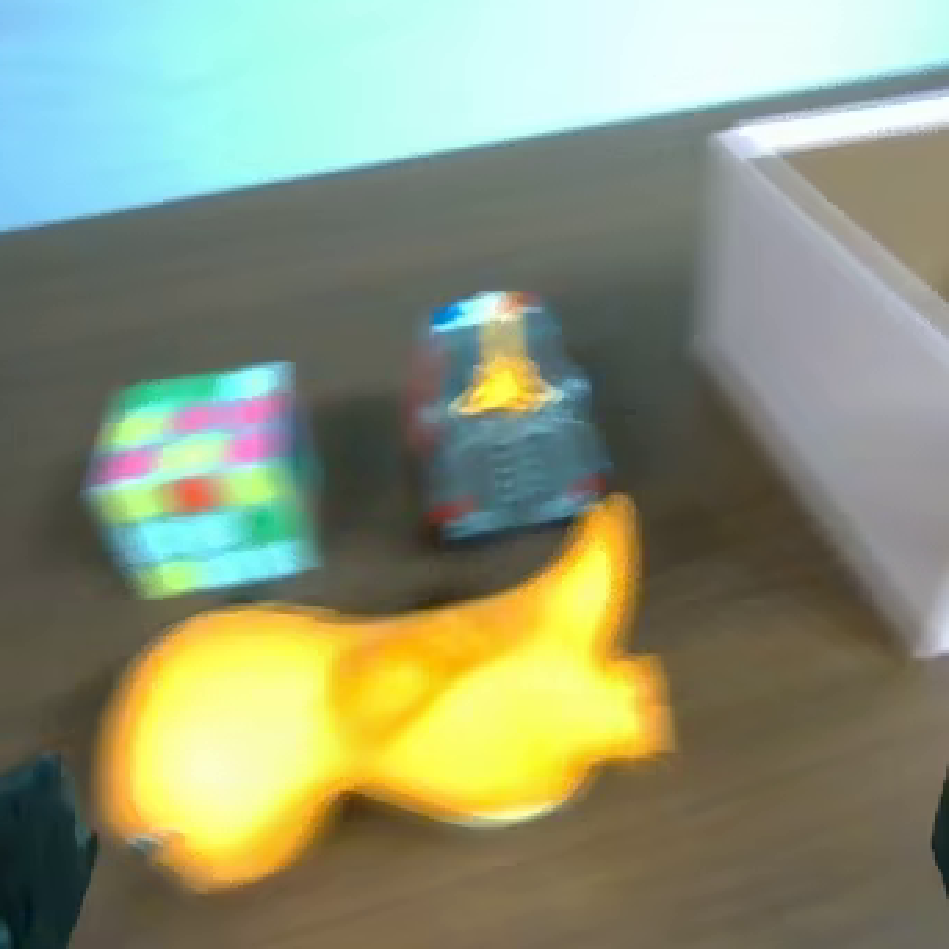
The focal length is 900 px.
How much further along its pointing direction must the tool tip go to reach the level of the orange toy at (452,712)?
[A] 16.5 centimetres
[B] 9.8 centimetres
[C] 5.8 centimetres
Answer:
B
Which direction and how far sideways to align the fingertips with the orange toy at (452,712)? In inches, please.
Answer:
0.6 inches left
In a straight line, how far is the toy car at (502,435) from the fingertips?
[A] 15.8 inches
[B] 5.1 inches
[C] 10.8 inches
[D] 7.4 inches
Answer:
D
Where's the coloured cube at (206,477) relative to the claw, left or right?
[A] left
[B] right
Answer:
A
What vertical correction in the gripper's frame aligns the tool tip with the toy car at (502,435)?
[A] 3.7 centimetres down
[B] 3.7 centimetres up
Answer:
A
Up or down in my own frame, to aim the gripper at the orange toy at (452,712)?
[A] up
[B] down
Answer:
B
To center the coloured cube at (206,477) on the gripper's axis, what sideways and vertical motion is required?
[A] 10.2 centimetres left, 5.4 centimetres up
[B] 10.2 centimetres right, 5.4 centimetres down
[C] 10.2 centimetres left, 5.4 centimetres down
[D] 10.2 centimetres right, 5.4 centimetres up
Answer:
C
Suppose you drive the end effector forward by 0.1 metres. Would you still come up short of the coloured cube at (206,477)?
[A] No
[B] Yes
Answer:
B
